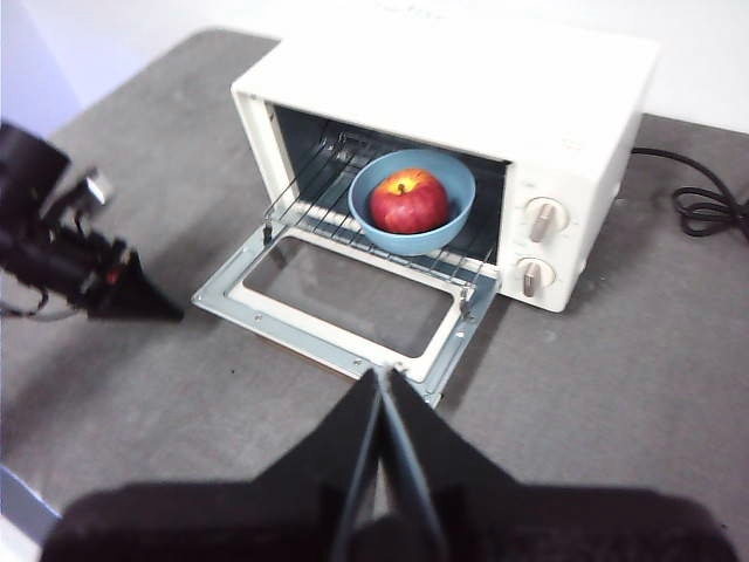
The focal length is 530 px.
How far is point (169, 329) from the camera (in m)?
0.599
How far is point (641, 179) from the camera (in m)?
0.677
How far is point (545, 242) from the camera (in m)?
0.465
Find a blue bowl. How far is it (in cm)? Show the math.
Pixel: (412, 244)
Endpoints: (358, 173), (463, 225)
Apparent size = sqrt((463 - 358)^2 + (225 - 173)^2) = 117 px
Physical size ≈ 11.7 cm
Distance from the camera = focal length * physical size / apparent size = 530 * 11.7 / 117 = 53.0 cm
